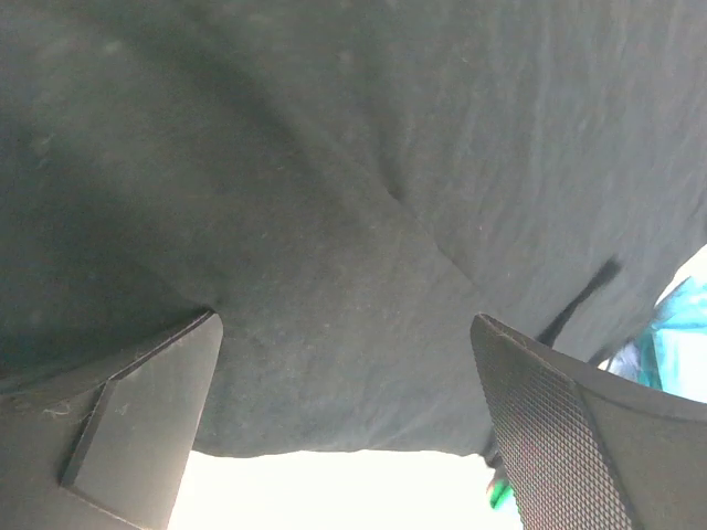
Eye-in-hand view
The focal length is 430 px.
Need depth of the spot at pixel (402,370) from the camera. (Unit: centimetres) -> The depth is 25.4 cm.
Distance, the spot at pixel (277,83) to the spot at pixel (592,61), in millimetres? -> Somewhere around 159 mm.
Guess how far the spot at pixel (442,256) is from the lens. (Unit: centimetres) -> I'd estimate 21.2 cm.
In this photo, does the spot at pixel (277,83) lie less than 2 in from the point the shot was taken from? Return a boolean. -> False
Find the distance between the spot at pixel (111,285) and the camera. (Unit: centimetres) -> The camera is 12.2 cm from the spot at pixel (111,285).
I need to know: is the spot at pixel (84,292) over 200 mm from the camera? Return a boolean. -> False
